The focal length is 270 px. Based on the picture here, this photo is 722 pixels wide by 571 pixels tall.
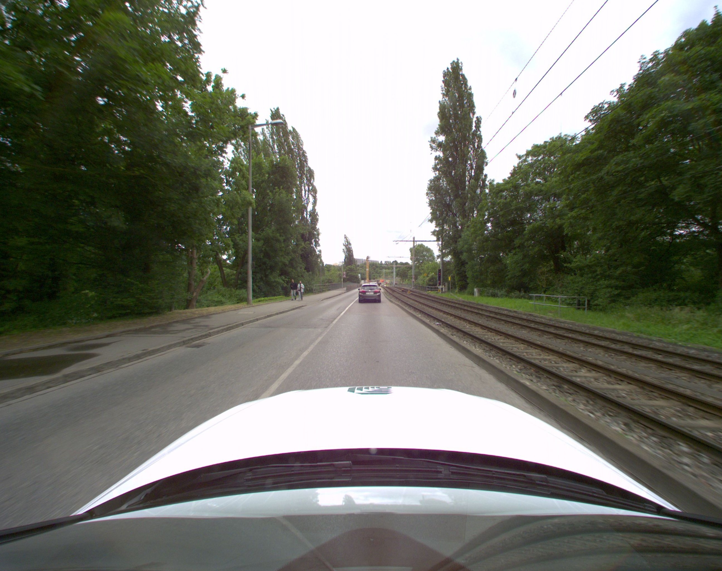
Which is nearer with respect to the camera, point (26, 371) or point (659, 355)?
point (26, 371)

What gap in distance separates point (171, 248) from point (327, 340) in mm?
9362

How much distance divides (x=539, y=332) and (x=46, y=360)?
1391 centimetres

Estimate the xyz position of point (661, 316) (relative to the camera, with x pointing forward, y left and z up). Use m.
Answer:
(10.65, -11.66, -1.26)

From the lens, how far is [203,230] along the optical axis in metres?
8.96

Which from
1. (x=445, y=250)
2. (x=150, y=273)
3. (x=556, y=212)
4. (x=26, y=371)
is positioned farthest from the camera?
(x=445, y=250)

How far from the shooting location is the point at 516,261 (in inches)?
962

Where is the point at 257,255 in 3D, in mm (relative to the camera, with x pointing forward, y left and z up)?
(25429, 10187, 2597)

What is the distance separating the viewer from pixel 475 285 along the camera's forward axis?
33507mm

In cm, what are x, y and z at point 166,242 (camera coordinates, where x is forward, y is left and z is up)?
(1108, 820, 168)

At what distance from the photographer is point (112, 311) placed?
980cm

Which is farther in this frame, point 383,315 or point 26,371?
point 383,315

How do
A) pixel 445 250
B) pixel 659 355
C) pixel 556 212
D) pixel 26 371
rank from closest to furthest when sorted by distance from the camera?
pixel 26 371 < pixel 659 355 < pixel 556 212 < pixel 445 250

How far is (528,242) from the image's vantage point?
22.3 m

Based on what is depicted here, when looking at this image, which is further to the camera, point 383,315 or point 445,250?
point 445,250

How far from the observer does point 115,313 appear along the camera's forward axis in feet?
32.1

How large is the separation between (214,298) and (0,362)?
16.0m

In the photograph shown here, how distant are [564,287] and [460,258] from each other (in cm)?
1754

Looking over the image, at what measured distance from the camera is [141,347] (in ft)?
20.5

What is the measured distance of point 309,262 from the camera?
4443cm

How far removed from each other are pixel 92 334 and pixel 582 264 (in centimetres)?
2496

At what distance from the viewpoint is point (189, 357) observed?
5.86 meters

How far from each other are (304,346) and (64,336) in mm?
6132
